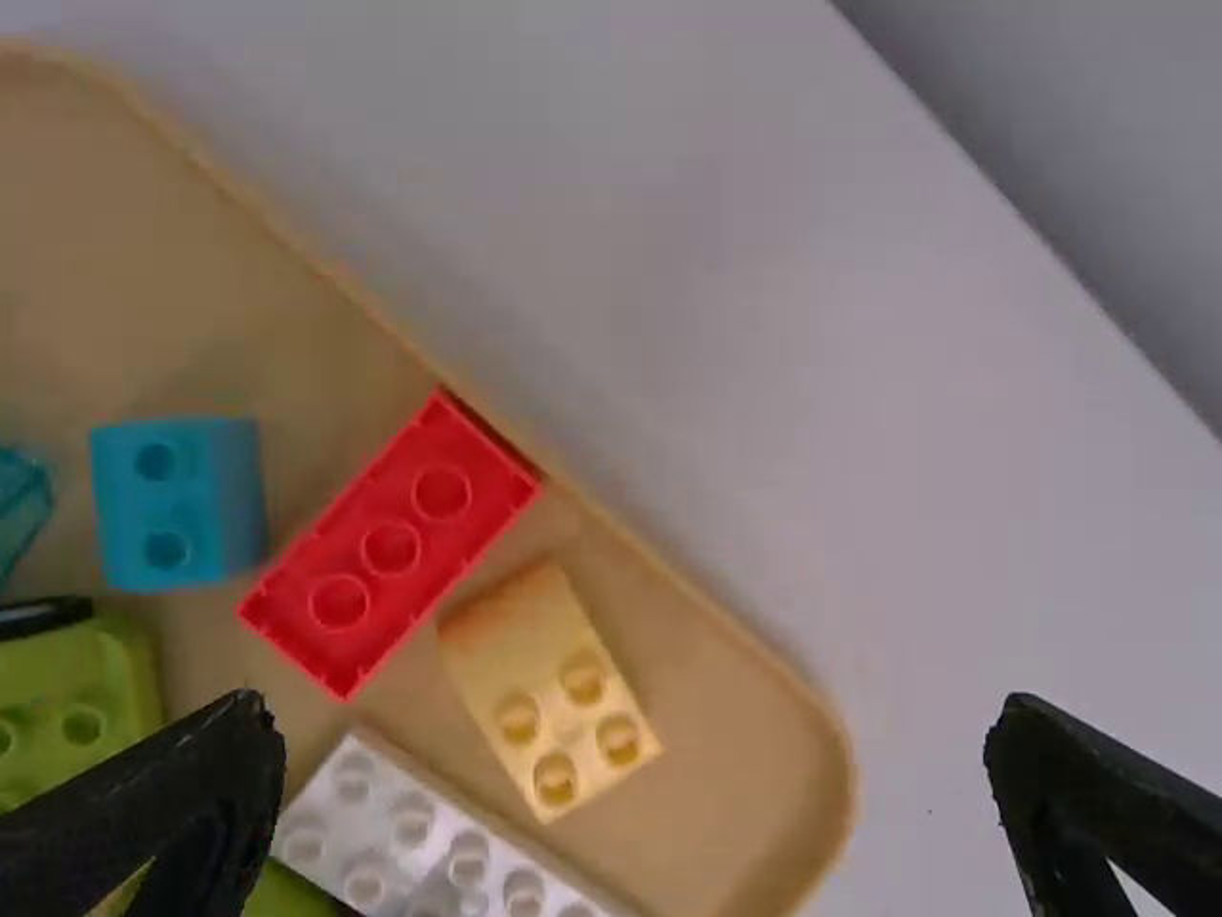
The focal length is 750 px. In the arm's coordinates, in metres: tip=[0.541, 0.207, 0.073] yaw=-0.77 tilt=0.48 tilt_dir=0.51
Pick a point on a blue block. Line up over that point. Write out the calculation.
Blue block: at (178, 501)
Spot straight below the gripper: (580, 616)
Error right in the picture ≈ -0.080 m
Error up in the picture ≈ 0.028 m
Picture right, in the arm's axes = (cos(yaw), sin(yaw)) = (cos(-0.77), sin(-0.77)) = (0.718, -0.696)
Picture up, in the arm's axes = (-sin(yaw), cos(yaw)) = (0.696, 0.718)
Move = error right * picture right + error up * picture up = -0.080 * (0.718, -0.696) + 0.028 * (0.696, 0.718) = (-0.038, 0.076) m
Goal = tip + move = (0.541, 0.207) + (-0.038, 0.076) = (0.503, 0.283) m
Length of the move = sqrt((-0.038)^2 + 0.076^2) = 0.085 m
Lined up to begin with (within 0.02 m)? 0.085 >= 0.02, so no
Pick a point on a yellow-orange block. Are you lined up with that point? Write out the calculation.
Yellow-orange block: at (550, 694)
Spot straight below the gripper: (580, 616)
Error right in the picture ≈ -0.007 m
Error up in the picture ≈ -0.018 m
Picture right, in the arm's axes = (cos(yaw), sin(yaw)) = (cos(-0.77), sin(-0.77)) = (0.718, -0.696)
Picture up, in the arm's axes = (-sin(yaw), cos(yaw)) = (0.696, 0.718)
Move = error right * picture right + error up * picture up = -0.007 * (0.718, -0.696) + (-0.018) * (0.696, 0.718) = (-0.018, -0.008) m
Goal = tip + move = (0.541, 0.207) + (-0.018, -0.008) = (0.523, 0.199) m
Length of the move = sqrt((-0.018)^2 + (-0.008)^2) = 0.01970 m
Lined up (within 0.02 m)? 0.01970 < 0.02, so yes
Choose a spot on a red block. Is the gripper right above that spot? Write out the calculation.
Red block: at (392, 545)
Spot straight below the gripper: (580, 616)
Error right in the picture ≈ -0.042 m
Error up in the picture ≈ 0.016 m
Picture right, in the arm's axes = (cos(yaw), sin(yaw)) = (cos(-0.77), sin(-0.77)) = (0.718, -0.696)
Picture up, in the arm's axes = (-sin(yaw), cos(yaw)) = (0.696, 0.718)
Move = error right * picture right + error up * picture up = -0.042 * (0.718, -0.696) + 0.016 * (0.696, 0.718) = (-0.019, 0.041) m
Goal = tip + move = (0.541, 0.207) + (-0.019, 0.041) = (0.522, 0.248) m
Length of the move = sqrt((-0.019)^2 + 0.041^2) = 0.045 m
Lined up (within 0.02 m)? 0.045 >= 0.02, so no
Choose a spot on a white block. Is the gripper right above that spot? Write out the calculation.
White block: at (430, 841)
Spot straight below the gripper: (580, 616)
Error right in the picture ≈ -0.035 m
Error up in the picture ≈ -0.053 m
Picture right, in the arm's axes = (cos(yaw), sin(yaw)) = (cos(-0.77), sin(-0.77)) = (0.718, -0.696)
Picture up, in the arm's axes = (-sin(yaw), cos(yaw)) = (0.696, 0.718)
Move = error right * picture right + error up * picture up = -0.035 * (0.718, -0.696) + (-0.053) * (0.696, 0.718) = (-0.062, -0.014) m
Goal = tip + move = (0.541, 0.207) + (-0.062, -0.014) = (0.479, 0.193) m
Length of the move = sqrt((-0.062)^2 + (-0.014)^2) = 0.064 m
Lined up (within 0.02 m)? 0.064 >= 0.02, so no
